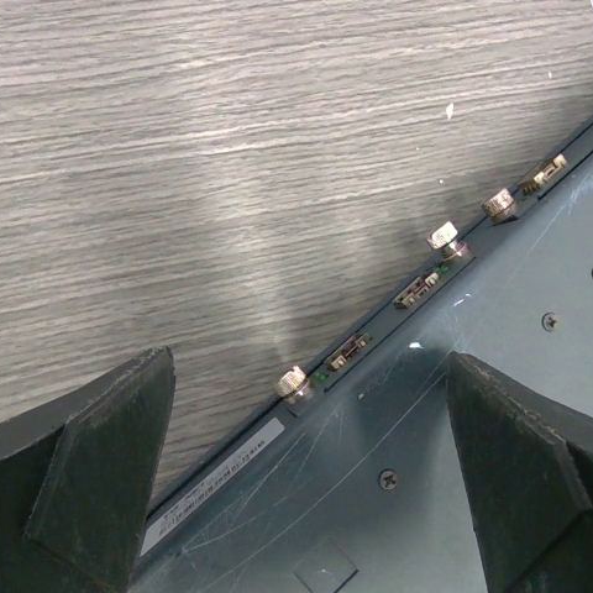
Depth of the port at (x=358, y=340) from the viewer? A rough figure will do.
The camera is 0.17m from the port at (x=358, y=340).
The port at (x=358, y=340) is to the right of the end effector, true? True or false?
true
